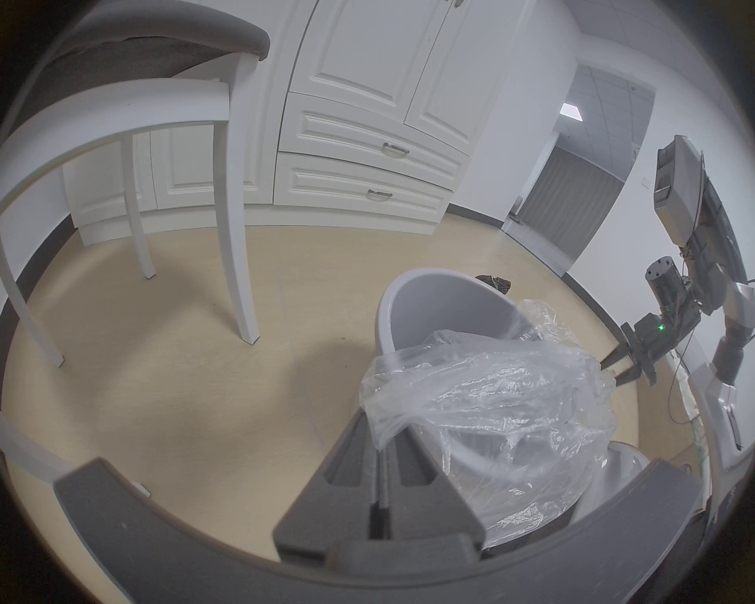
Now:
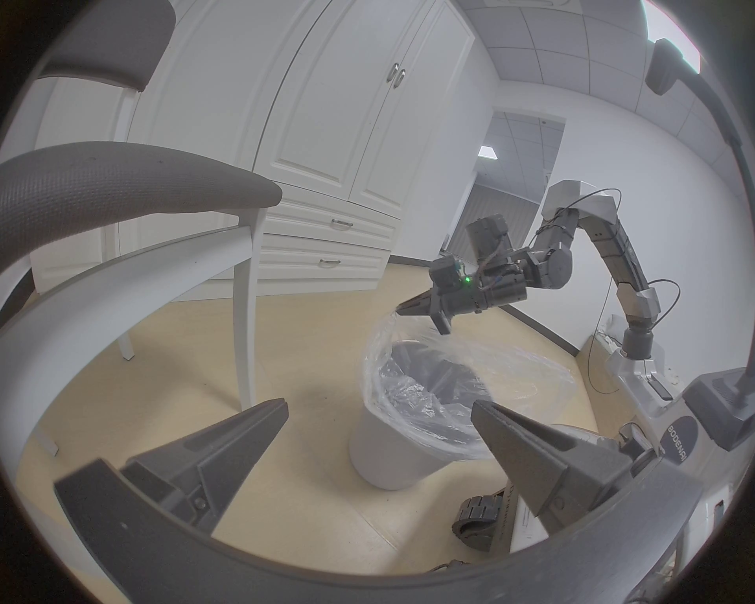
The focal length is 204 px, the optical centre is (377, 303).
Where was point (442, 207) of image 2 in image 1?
[518, 160]
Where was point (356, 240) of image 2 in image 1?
[413, 171]
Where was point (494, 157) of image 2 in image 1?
[579, 118]
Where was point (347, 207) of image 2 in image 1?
[402, 130]
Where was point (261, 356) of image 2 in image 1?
[282, 283]
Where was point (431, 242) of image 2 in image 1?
[502, 200]
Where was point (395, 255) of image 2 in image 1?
[457, 205]
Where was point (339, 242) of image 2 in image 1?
[392, 172]
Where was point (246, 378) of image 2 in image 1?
[237, 293]
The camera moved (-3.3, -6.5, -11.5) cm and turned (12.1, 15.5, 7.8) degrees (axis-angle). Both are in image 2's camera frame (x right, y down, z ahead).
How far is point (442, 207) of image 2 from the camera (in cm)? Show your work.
Match in image 1: (518, 160)
Lens distortion: too large to triangulate
Depth by eye ≈ 219.7 cm
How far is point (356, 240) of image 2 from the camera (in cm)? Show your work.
Match in image 1: (413, 171)
Lens distortion: too large to triangulate
Depth by eye ≈ 93.6 cm
